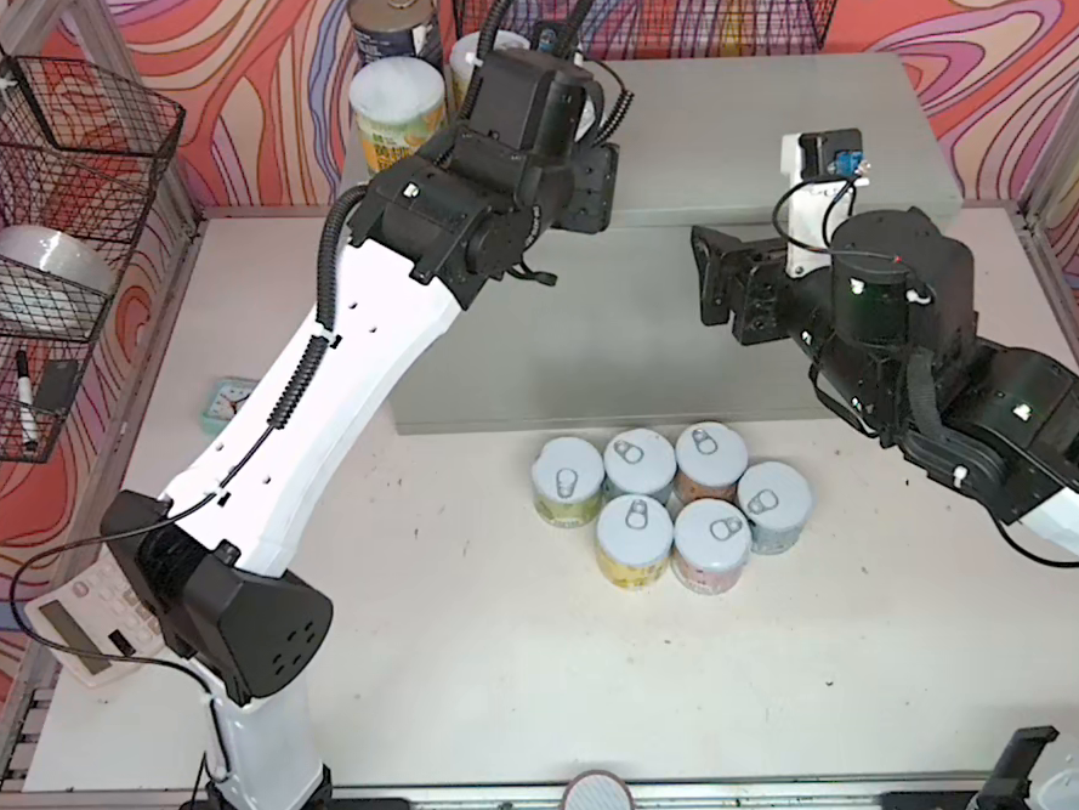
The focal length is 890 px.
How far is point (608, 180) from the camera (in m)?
0.673
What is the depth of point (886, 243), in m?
0.474
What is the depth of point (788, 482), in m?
0.911
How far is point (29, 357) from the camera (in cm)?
77.2
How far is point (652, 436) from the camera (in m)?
0.940
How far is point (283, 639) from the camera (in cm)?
48.5
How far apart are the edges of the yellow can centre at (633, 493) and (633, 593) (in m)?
0.097
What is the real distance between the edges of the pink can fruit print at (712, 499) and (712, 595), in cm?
9.1
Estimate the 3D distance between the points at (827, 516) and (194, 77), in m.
0.913
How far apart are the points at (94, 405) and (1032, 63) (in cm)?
121.6
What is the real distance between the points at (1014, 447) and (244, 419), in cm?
39.6
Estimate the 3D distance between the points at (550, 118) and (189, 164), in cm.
83.7
